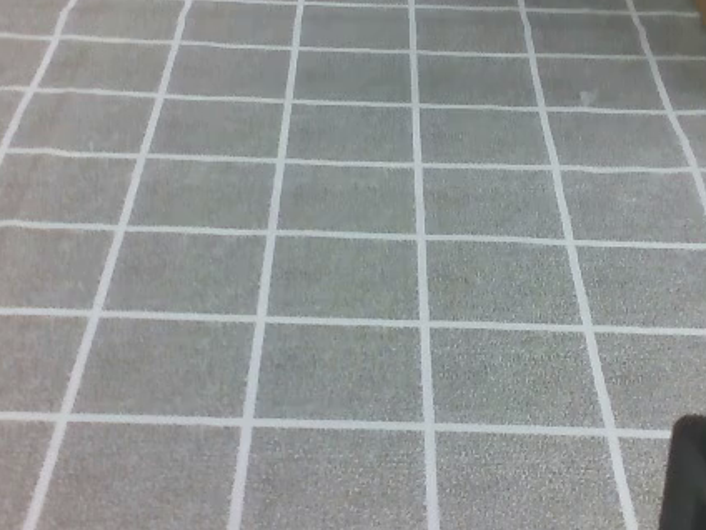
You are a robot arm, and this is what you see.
### Is the point at (250,157) out past 0.71 m from the camera? Return a boolean.
False

### Depth reading at the point at (352,144)?
~0.367 m

### Find the depth of the point at (433,90).
~0.395 m

### What's the z-distance of the point at (640,355) from the camera?
~0.291 m

### i need the depth for the point at (310,369)
~0.284 m

### Taking depth into account, what's the distance between the point at (625,127) and the point at (352,144)?
~0.102 m

